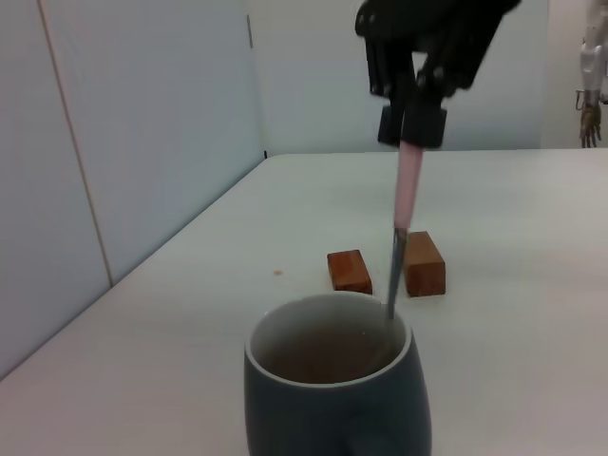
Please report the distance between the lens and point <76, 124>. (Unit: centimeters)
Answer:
48.2 centimeters.
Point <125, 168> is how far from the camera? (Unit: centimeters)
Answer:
It's about 54.5 centimeters away.
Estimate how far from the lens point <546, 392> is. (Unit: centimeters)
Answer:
It's 34.0 centimeters away.
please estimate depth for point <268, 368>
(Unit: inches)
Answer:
The camera is 10.9 inches from point <268, 368>.
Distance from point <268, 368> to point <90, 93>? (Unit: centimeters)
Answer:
Roughly 32.9 centimeters in a straight line.
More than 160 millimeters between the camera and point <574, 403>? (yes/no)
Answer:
Yes
